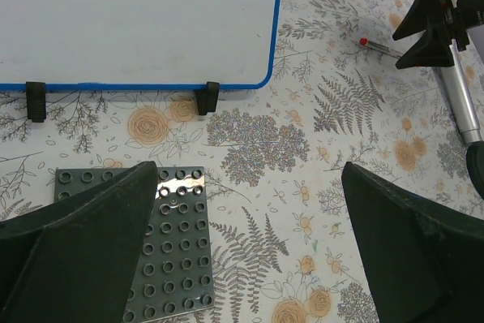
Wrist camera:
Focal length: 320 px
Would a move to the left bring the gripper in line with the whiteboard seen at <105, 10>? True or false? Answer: True.
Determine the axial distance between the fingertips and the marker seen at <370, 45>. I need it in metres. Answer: 0.355 metres.
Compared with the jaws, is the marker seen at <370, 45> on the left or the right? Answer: Right.
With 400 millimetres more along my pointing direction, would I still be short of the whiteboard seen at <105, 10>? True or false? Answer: False.
